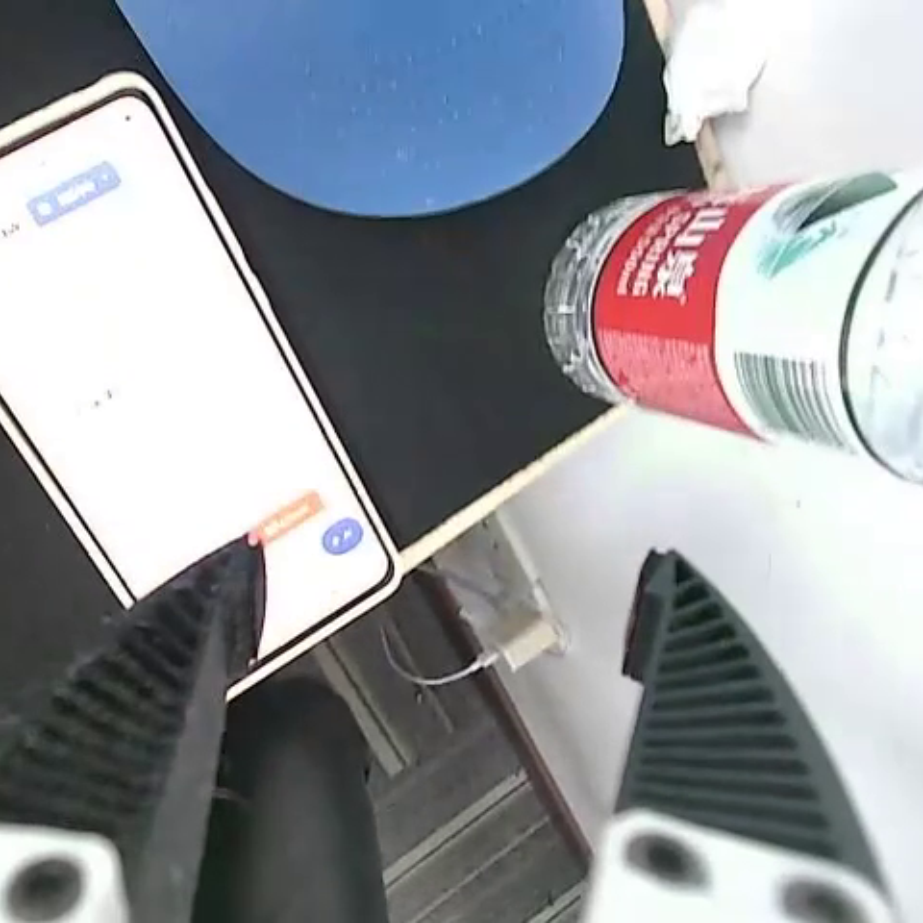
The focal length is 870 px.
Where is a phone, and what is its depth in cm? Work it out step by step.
Location: (120, 327)
Endpoints: (24, 457), (275, 319)
Span in pixels = sqrt((275 - 24)^2 + (457 - 319)^2) = 286 px
Actual span ≈ 7.8 cm
Distance = focal length * actual span / span in pixels = 870 * 7.8 / 286 = 23.7 cm
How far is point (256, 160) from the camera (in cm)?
23.6
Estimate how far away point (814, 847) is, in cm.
7.7
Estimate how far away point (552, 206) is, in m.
0.279
